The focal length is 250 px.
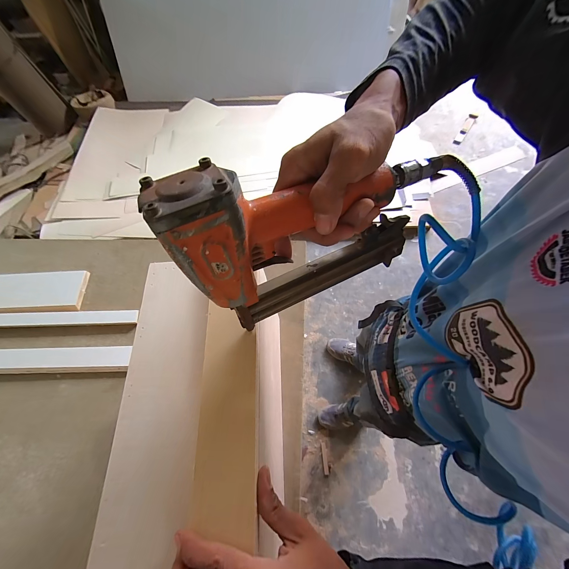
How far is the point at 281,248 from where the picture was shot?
0.24 m

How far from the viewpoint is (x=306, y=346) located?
4.500 feet

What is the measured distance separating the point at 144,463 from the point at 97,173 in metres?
2.24

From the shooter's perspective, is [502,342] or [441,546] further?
[441,546]

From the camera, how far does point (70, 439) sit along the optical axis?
1.855 ft

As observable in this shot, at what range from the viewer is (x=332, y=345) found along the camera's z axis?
1320 millimetres

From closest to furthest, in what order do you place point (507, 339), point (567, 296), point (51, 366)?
point (567, 296), point (507, 339), point (51, 366)

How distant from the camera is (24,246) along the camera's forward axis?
2.549 ft

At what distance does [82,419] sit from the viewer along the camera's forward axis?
0.58 meters

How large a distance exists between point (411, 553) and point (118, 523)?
4.176ft

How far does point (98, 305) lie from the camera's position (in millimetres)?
701

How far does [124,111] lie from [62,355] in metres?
2.38

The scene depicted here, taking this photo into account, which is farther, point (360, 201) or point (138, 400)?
point (138, 400)

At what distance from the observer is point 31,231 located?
172.8cm

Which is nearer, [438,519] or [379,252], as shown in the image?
[379,252]

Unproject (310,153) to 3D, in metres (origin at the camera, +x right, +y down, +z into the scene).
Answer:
(0.020, -0.101, 0.189)

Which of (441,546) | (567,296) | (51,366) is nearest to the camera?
(567,296)

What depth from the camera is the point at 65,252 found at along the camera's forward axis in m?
0.77

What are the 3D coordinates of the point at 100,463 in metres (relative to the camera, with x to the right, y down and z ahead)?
(-0.404, 0.393, 0.541)

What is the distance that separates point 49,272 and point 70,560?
683 millimetres

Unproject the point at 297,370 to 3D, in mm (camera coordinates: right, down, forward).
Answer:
(33, 211, 604)

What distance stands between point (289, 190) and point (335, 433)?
1273mm

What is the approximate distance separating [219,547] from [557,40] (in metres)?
0.50
